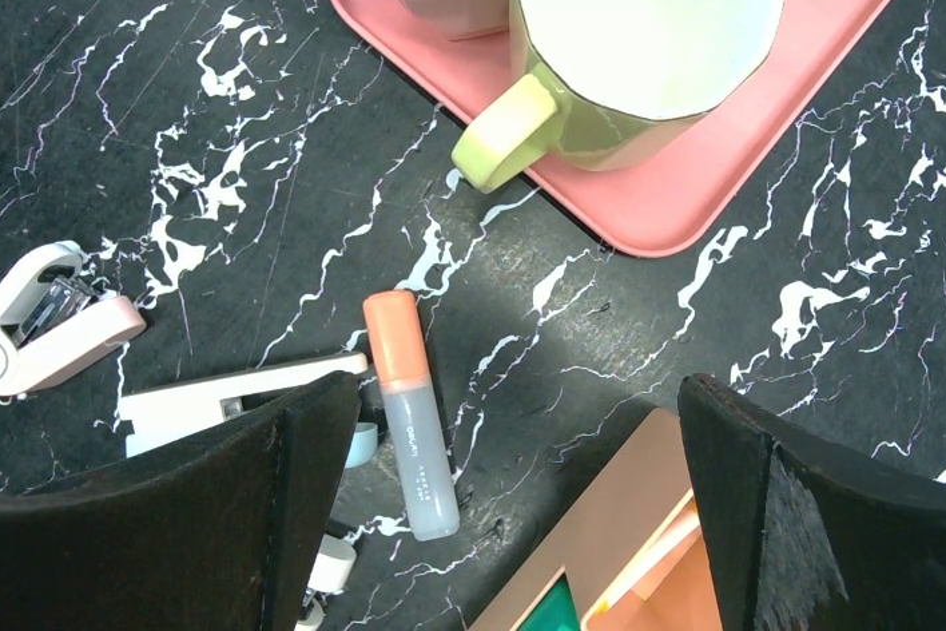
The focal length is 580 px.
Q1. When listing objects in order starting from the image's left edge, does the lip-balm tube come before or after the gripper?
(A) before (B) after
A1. A

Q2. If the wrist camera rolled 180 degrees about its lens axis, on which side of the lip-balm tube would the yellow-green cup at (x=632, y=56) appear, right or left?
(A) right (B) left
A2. B

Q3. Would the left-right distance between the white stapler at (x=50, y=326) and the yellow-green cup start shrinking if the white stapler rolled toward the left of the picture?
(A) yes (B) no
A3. B

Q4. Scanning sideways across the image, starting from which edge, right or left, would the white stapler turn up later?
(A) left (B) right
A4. B

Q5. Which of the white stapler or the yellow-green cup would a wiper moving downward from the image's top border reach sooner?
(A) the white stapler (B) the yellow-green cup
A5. B

